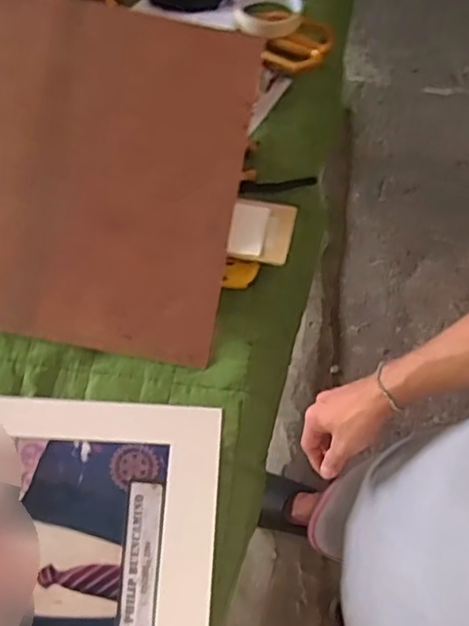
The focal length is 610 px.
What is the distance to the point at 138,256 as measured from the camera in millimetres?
688

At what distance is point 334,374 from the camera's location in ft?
4.687

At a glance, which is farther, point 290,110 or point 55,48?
point 290,110

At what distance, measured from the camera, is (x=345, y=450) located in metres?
0.563

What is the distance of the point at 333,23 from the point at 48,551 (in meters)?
0.723

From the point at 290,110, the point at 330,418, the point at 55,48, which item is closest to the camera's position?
the point at 330,418

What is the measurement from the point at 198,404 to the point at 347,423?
17.6cm

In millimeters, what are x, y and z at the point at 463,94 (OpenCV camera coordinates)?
(631, -584, 1735)

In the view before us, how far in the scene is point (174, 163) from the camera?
69.8 cm

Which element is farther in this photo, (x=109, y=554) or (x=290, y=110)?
(x=290, y=110)

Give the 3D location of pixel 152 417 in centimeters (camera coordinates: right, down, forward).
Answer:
(-8.6, 11.5, 64.3)

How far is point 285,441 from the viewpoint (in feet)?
4.384

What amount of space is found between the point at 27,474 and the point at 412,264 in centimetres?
114.9

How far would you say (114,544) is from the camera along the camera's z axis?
0.596m

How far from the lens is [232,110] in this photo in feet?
2.308

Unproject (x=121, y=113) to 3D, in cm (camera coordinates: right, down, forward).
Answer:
(-11.6, -20.3, 67.3)

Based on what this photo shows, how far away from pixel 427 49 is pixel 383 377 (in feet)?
5.261

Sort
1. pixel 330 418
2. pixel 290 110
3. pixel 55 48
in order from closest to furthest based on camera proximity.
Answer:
pixel 330 418 < pixel 55 48 < pixel 290 110

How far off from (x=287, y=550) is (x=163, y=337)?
2.554ft

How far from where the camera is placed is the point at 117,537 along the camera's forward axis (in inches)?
23.54

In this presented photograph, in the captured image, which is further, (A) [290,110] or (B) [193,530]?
(A) [290,110]

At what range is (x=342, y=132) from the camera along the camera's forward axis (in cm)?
163.9

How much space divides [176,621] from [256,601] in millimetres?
720
